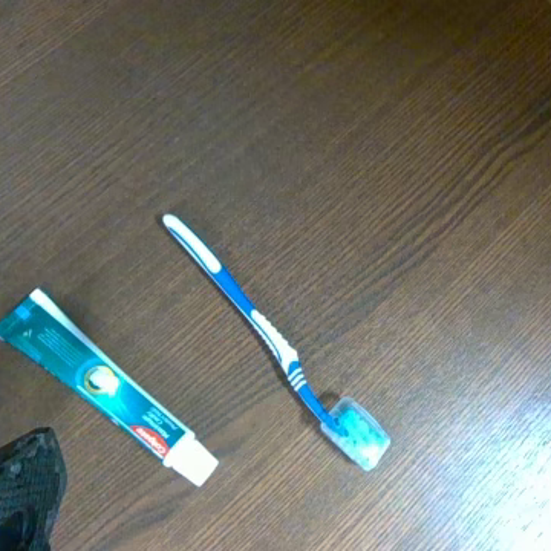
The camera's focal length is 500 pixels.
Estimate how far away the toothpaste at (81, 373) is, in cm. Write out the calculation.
Actual size ≈ 14.5 cm
Edges: (14, 310), (200, 484)
Size in pixels = √((200 - 14)² + (484 - 310)²) = 255 px
Distance from the camera = focal length × actual size / size in pixels = 500 × 14.5 / 255 = 28.4 cm
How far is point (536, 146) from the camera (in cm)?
33.9
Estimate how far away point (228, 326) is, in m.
0.296
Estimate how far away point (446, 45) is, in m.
0.357
